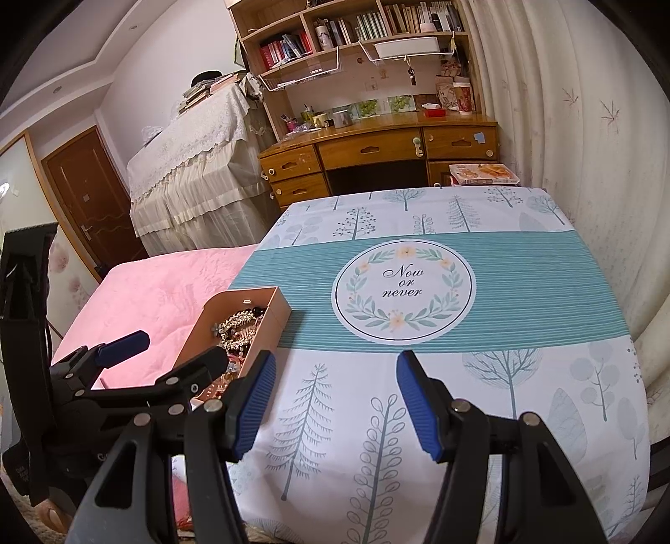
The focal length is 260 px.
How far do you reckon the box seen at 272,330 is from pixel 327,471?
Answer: Around 189 millimeters, point to point.
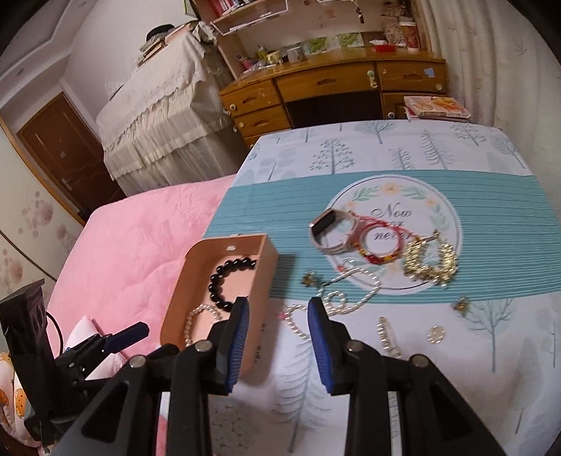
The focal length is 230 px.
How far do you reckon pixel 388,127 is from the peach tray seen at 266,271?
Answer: Around 409 millimeters, point to point.
